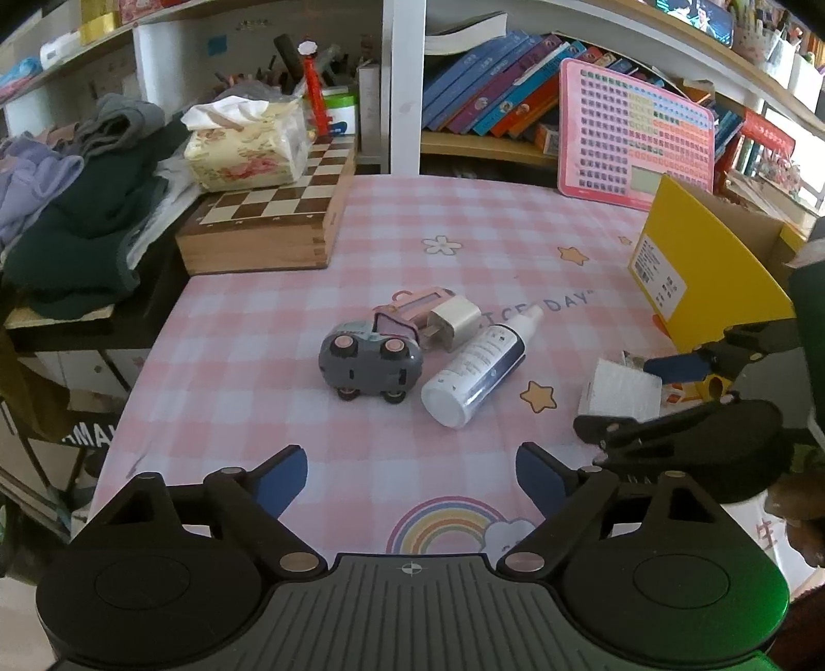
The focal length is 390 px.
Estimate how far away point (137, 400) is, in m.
0.232
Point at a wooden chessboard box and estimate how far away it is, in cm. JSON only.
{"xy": [268, 227], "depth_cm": 30.2}
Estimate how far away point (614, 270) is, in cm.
36.7
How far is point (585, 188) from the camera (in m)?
0.481
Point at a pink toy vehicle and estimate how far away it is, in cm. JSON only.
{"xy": [412, 305], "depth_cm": 28.7}
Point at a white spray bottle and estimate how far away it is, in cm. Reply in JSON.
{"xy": [475, 376], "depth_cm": 22.1}
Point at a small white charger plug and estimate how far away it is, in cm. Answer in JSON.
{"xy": [454, 324], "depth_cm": 25.8}
